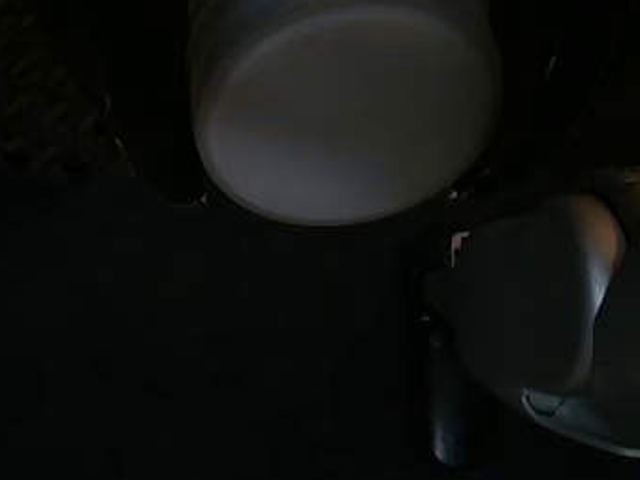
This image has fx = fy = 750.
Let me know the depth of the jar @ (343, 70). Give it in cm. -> 7.8 centimeters
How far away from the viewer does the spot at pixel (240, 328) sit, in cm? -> 61.5 centimeters
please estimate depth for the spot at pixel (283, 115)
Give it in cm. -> 8.1 centimeters
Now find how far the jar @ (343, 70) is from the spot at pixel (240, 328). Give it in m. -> 0.550 meters
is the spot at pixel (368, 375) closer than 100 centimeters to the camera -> Yes
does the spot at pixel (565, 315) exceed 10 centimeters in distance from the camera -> Yes
